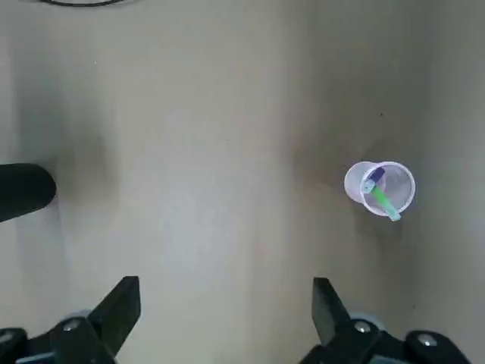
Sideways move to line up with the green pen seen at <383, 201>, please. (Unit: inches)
right: 9.2 inches
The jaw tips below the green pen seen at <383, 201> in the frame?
yes
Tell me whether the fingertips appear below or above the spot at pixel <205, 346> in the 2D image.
above
